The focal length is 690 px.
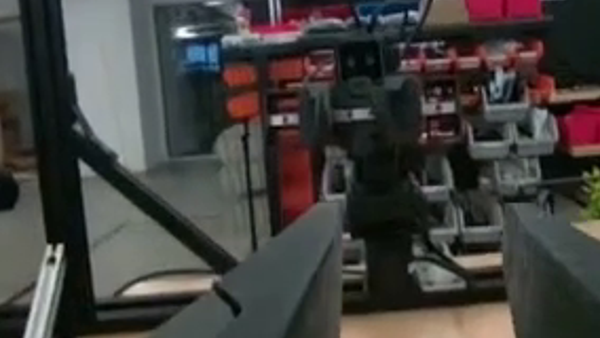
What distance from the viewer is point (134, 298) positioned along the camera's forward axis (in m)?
0.86

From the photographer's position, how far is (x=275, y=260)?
0.09m

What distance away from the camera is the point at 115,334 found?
805mm

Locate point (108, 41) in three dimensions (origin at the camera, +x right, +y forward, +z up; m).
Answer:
(-1.467, 5.351, 0.994)

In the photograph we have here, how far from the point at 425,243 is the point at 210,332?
0.75 metres

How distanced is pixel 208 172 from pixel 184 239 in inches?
181.32

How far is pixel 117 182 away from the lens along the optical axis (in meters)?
0.78

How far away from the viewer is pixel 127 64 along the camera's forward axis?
535.6 cm

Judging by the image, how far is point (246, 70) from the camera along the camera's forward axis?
2913 millimetres

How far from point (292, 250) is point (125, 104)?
5.49 meters

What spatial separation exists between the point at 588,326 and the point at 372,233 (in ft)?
2.32

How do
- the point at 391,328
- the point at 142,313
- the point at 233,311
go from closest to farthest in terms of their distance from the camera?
1. the point at 233,311
2. the point at 391,328
3. the point at 142,313

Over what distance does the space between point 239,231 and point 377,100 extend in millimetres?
2454

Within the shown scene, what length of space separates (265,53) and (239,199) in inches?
25.11

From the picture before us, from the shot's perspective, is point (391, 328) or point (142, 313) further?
point (142, 313)

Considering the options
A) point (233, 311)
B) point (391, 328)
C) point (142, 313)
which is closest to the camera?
point (233, 311)

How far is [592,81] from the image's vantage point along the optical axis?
4.83m

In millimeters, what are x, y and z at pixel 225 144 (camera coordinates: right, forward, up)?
(-320, 3022, 110)

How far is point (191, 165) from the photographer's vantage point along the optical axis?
212.16 inches

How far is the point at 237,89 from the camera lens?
9.664 feet

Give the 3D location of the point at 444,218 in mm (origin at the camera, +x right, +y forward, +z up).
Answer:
(525, 2455, -177)

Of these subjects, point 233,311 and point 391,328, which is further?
point 391,328
